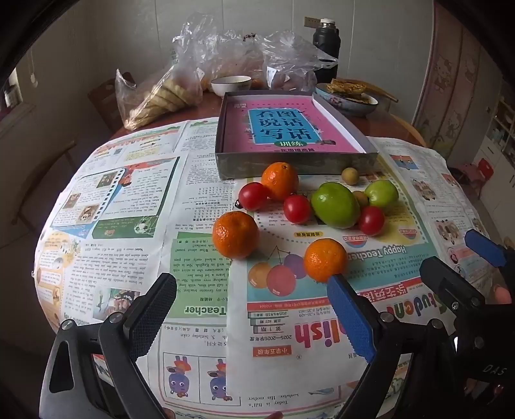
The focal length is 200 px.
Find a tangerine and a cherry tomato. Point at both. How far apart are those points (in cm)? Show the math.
Tangerine: pixel (235, 230), depth: about 16.1 cm
Cherry tomato: pixel (295, 207), depth: about 19.2 cm
Difference in the image plane: about 6.0 cm
Depth difference = 19.2 - 16.1 = 3.1 cm
Distance = sqrt(difference in the image plane^2 + depth difference^2) = sqrt(6.0^2 + 3.1^2) = 6.8 cm
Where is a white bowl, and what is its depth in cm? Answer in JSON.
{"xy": [231, 83], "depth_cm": 41.6}
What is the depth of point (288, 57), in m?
0.393
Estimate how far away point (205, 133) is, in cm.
34.2
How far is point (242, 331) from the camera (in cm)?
13.9
